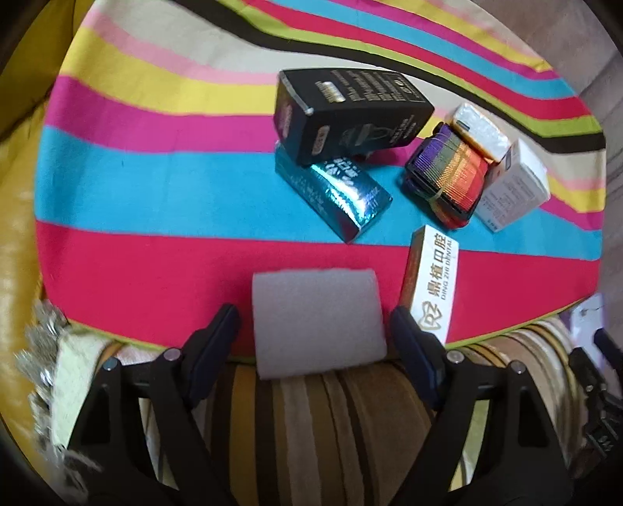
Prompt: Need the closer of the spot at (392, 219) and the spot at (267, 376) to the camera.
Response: spot at (267, 376)

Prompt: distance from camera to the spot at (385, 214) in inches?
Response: 6.7

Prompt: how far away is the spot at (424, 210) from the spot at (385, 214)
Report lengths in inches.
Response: 1.4

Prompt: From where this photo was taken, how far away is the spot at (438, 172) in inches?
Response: 5.7

